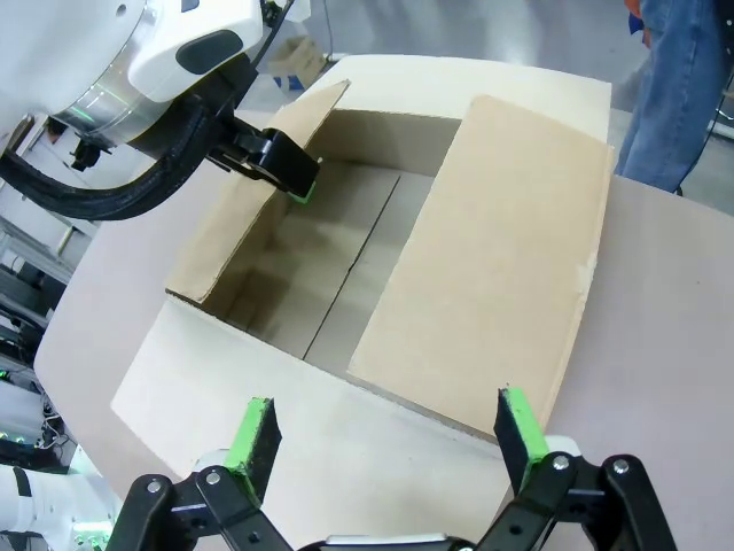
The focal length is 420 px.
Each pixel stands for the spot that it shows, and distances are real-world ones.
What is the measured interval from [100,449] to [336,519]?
415 millimetres

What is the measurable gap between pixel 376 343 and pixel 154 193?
0.500 feet

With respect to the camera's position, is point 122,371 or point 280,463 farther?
point 122,371

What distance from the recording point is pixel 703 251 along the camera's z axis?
31.5cm

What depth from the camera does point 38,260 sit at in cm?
141.6

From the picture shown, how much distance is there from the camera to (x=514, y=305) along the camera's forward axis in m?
0.246

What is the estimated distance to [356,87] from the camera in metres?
0.431

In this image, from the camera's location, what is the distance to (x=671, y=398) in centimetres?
27.9

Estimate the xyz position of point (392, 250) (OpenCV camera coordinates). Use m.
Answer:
(0.026, -0.036, 0.431)

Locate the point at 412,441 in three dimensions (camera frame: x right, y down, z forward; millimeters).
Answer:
(28, 99, 249)

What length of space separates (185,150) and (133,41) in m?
0.066

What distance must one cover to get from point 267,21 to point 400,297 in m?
0.191

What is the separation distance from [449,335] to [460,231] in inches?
2.74

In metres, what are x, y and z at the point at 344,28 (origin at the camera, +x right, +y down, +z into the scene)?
(-0.140, -1.525, 2.142)

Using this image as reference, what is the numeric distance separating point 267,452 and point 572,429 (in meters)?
0.277

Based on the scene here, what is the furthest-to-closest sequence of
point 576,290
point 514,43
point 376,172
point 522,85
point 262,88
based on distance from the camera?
point 262,88
point 514,43
point 376,172
point 522,85
point 576,290

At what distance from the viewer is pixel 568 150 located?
0.280 metres

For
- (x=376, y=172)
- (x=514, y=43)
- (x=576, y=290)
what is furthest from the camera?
(x=514, y=43)

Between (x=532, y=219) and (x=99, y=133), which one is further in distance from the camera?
(x=532, y=219)

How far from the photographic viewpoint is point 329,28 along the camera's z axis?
217.7 centimetres

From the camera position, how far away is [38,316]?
58.01 inches

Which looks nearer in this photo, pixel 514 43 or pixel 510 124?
pixel 510 124

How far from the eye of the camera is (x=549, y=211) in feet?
0.867
